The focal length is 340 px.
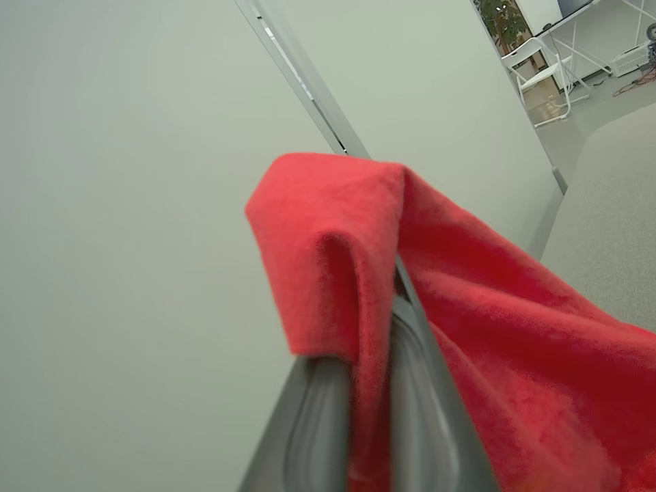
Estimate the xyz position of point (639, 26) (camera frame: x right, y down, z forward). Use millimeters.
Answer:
(2757, -1951, 2500)

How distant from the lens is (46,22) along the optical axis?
45.0 cm

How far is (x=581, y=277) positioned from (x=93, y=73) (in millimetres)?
826

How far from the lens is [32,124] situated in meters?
0.427

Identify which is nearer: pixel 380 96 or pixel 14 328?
pixel 14 328

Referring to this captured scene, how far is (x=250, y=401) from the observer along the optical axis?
0.526m

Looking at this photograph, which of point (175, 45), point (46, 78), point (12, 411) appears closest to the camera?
point (12, 411)

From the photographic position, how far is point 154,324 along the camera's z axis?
1.559 feet

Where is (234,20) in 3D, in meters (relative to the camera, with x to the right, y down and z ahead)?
(-0.175, -0.424, 0.619)

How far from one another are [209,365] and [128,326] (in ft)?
0.396

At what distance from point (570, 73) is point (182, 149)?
4.042 m

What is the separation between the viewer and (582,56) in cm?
291.6

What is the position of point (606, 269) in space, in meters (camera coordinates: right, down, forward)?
(0.464, 0.040, 0.504)

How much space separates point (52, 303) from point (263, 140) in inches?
15.59

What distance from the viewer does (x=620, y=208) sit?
60.2 centimetres

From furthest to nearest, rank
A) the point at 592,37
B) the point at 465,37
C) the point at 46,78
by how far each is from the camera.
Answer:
the point at 592,37, the point at 465,37, the point at 46,78

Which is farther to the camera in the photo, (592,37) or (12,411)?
(592,37)

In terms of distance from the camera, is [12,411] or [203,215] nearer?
[12,411]

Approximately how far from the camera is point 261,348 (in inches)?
21.65

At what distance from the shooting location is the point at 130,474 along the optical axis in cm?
43.0

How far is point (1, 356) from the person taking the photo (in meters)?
0.383

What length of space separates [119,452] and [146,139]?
1.382ft

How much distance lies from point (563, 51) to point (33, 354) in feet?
14.169
